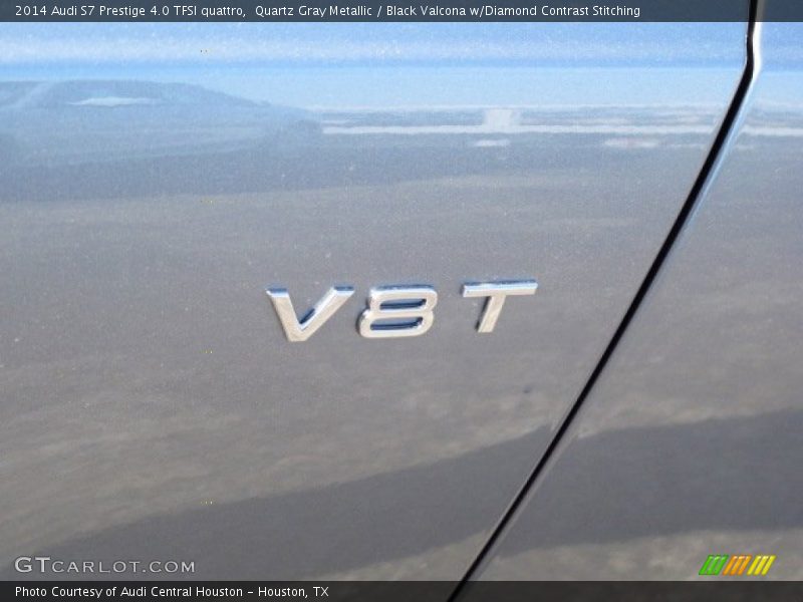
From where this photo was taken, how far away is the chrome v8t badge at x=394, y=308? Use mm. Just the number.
654
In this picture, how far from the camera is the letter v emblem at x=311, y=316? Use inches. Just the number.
25.5
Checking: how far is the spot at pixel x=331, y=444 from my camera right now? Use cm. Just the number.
67.8
